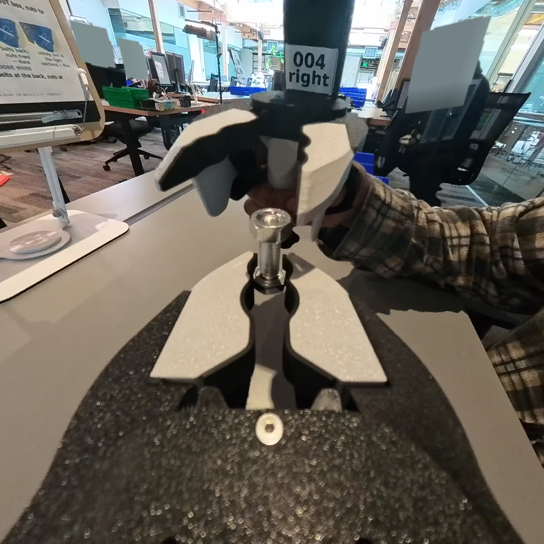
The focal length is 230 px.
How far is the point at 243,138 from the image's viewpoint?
0.14 m

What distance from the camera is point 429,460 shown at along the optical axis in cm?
4.6

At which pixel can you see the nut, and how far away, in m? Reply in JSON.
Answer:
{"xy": [268, 279], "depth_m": 0.110}

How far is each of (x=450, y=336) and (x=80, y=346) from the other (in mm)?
432

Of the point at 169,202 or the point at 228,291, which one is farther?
the point at 169,202

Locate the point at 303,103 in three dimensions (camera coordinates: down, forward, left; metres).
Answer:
(-0.118, 0.160, -0.022)

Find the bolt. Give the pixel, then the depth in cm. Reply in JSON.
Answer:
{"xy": [269, 244], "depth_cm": 9.6}

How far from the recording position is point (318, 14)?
145 millimetres

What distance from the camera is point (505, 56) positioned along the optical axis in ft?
10.66

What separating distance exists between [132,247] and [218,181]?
30.2cm

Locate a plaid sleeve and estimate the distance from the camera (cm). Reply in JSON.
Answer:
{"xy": [441, 235], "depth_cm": 27.6}

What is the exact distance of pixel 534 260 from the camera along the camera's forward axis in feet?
0.80

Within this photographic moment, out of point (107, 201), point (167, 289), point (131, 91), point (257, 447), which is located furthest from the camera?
point (131, 91)

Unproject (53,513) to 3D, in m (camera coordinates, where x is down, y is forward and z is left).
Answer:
(0.043, 0.041, 0.039)

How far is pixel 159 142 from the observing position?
4.00 meters

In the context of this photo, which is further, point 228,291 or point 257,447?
point 228,291

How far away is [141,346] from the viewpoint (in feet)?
0.23

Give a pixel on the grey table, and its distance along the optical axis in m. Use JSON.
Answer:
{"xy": [118, 294], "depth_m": 0.302}

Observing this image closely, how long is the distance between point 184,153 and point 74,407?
0.23 metres

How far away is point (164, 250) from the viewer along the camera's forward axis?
385mm

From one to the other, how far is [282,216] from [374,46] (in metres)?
7.19
